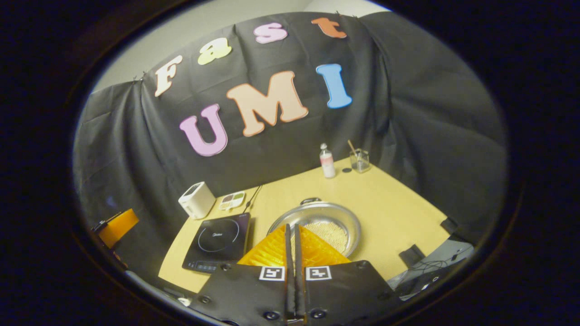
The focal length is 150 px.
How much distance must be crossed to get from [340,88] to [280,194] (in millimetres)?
742

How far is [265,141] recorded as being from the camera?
76.9cm

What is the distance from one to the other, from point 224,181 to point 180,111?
1.925 feet

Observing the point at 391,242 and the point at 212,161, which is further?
the point at 212,161

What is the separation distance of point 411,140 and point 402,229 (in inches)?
26.57

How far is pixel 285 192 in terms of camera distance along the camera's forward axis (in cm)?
73.9

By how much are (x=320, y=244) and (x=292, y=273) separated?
1.59 inches

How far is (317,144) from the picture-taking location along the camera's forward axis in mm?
805

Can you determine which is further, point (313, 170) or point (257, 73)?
point (313, 170)

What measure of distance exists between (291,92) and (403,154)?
829 mm

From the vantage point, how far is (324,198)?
591 mm

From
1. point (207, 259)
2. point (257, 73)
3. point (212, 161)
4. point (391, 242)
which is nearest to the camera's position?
point (391, 242)

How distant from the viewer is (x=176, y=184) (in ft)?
2.67

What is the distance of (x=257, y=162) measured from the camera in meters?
0.82

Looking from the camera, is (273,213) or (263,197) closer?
(273,213)

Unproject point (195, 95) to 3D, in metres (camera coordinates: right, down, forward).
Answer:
(-0.538, -0.458, 0.598)

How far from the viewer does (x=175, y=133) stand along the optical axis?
2.215 feet

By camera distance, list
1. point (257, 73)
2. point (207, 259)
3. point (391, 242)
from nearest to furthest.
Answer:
point (391, 242) → point (207, 259) → point (257, 73)

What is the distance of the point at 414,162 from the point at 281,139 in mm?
858

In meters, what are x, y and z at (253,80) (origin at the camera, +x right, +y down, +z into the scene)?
(-0.185, -0.507, 0.610)

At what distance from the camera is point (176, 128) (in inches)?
26.13

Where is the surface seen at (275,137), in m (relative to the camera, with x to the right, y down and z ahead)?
(-0.078, -0.177, 0.765)

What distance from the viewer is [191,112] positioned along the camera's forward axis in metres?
0.64
